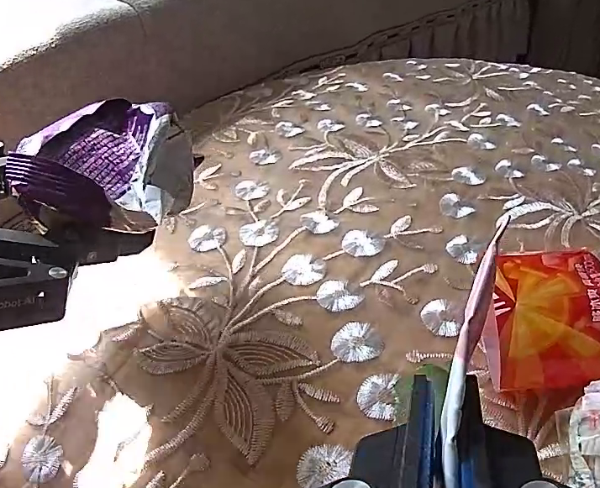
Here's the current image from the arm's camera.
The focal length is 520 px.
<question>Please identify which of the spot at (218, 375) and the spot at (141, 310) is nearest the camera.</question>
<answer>The spot at (218, 375)</answer>
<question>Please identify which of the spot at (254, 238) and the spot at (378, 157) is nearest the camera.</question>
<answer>The spot at (254, 238)</answer>
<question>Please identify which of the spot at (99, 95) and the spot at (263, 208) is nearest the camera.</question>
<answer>The spot at (263, 208)</answer>
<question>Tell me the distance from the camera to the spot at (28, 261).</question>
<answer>0.180m</answer>
